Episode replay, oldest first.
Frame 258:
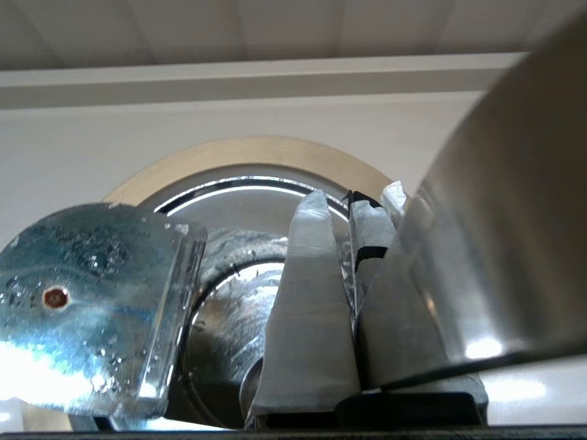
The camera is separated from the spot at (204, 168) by 11.9 inches.
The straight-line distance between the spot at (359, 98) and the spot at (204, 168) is 5.6 inches.
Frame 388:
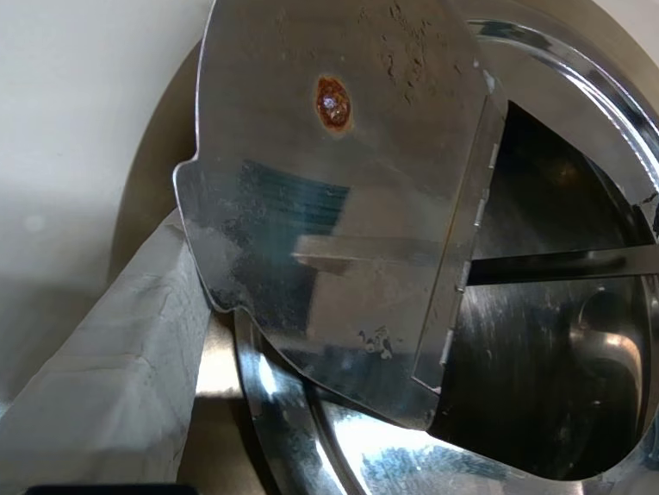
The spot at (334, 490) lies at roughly 6.0 inches from the camera.
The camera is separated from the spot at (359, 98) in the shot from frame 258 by 13.0 inches.
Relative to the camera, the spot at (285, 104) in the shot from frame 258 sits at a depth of 13.0 inches.
